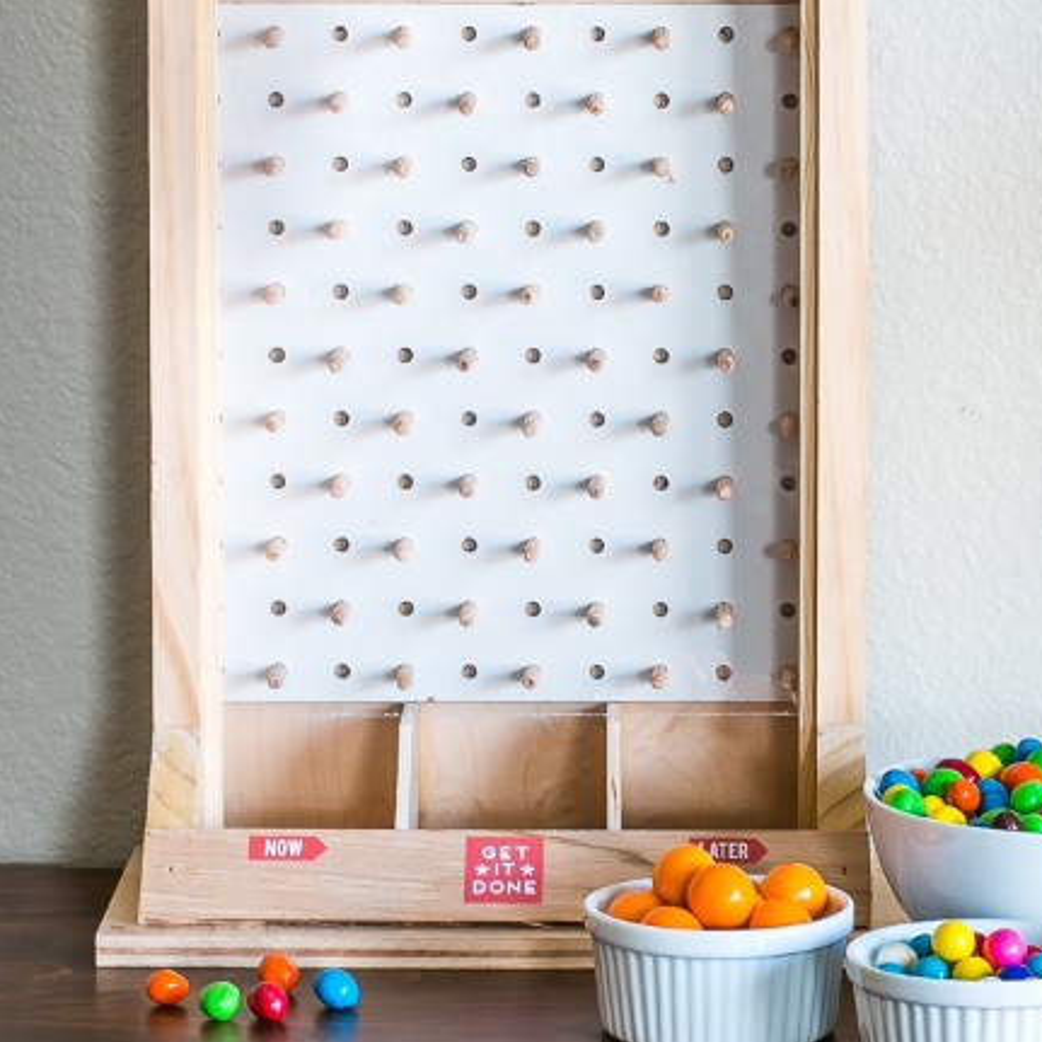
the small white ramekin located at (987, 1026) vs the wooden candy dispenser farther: the wooden candy dispenser
